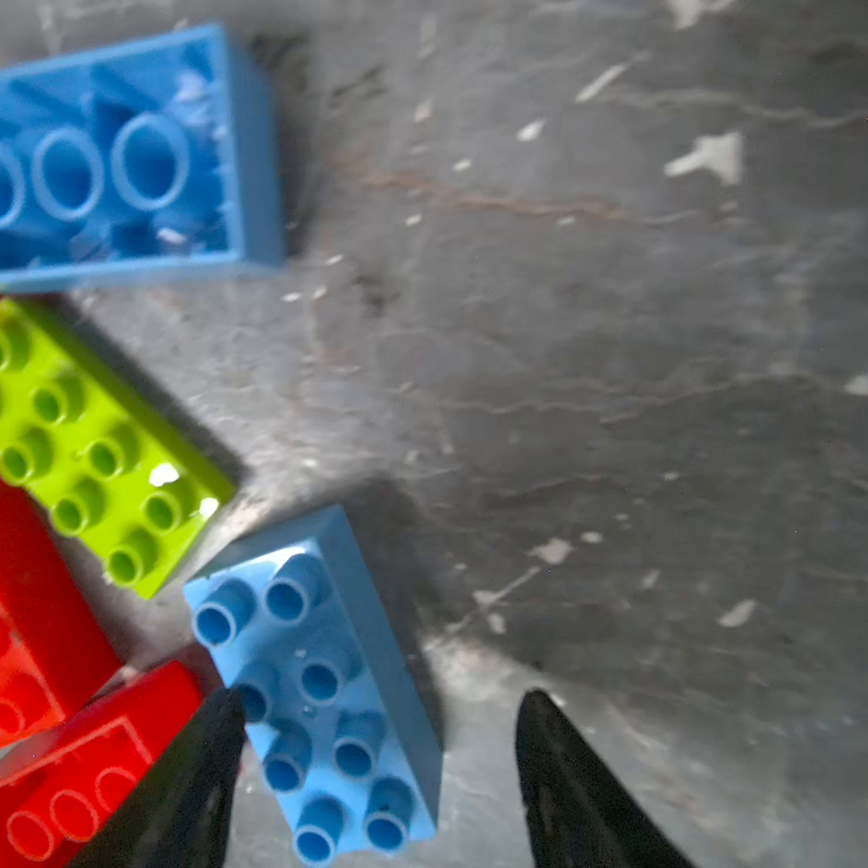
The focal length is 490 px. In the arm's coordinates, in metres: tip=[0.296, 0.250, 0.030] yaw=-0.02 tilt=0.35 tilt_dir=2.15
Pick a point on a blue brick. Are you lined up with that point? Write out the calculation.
Blue brick: pixel (320, 699)
Where the gripper would land: (381, 704)
Error right in the image ≈ -0.011 m
Error up in the image ≈ 0.004 m
Image right, in the arm's axes = (cos(yaw), sin(yaw)) = (cos(-0.02), sin(-0.02)) = (1.000, -0.020)
Image up, in the arm's axes = (-sin(yaw), cos(yaw)) = (0.020, 1.000)
Move = error right × image right + error up × image up = -0.011 × (1.000, -0.020) + 0.004 × (0.020, 1.000) = (-0.011, 0.004) m
New position = tip + move = (0.296, 0.250) + (-0.011, 0.004) = (0.285, 0.254) m
Length of the move = √((-0.011)² + 0.004²) = 0.012 m
Lined up (within 0.02 m)? 0.012 < 0.02, so yes
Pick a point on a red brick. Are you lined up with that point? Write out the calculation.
Red brick: pixel (79, 782)
Where the gripper would land: (381, 704)
Error right in the image ≈ -0.073 m
Error up in the image ≈ -0.031 m
Image right, in the arm's axes = (cos(yaw), sin(yaw)) = (cos(-0.02), sin(-0.02)) = (1.000, -0.020)
Image up, in the arm's axes = (-sin(yaw), cos(yaw)) = (0.020, 1.000)
Move = error right × image right + error up × image up = -0.073 × (1.000, -0.020) + (-0.031) × (0.020, 1.000) = (-0.074, -0.030) m
New position = tip + move = (0.296, 0.250) + (-0.074, -0.030) = (0.222, 0.220) m
Length of the move = √((-0.074)² + (-0.030)²) = 0.080 m
Lined up (within 0.02 m)? 0.080 ≥ 0.02, so no
